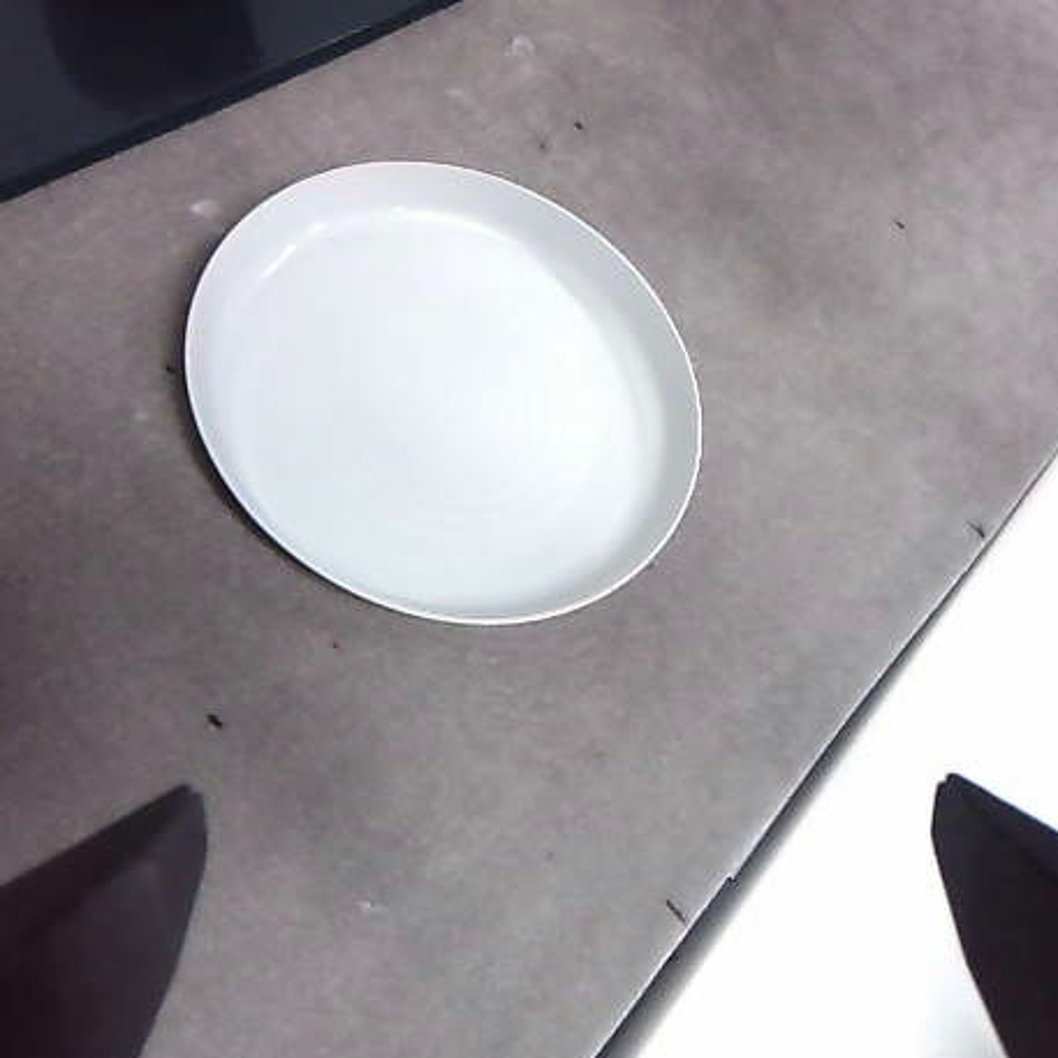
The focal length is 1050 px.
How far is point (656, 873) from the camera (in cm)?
35.0
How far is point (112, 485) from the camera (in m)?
0.34
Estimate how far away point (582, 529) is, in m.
0.39
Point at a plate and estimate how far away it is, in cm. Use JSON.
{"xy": [445, 394], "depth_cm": 38.8}
